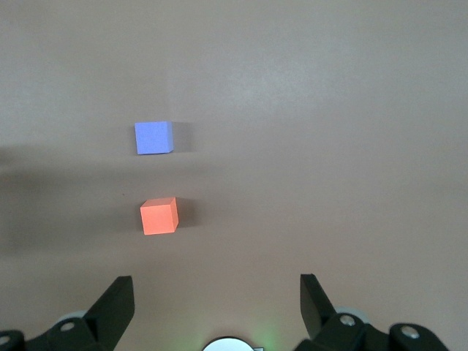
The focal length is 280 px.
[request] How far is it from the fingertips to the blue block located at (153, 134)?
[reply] I'd put it at 429 mm.
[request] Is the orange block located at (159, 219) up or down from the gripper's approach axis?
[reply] Move the gripper down.
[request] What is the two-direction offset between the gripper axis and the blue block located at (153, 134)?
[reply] Shift 143 mm left and 95 mm up.
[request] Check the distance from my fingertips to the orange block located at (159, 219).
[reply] Distance is 436 mm.
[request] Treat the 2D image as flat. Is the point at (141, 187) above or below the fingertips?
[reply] In the 2D image, the point at (141, 187) is above the fingertips.
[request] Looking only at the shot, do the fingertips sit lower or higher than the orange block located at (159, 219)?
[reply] The fingertips are lower in the shot.
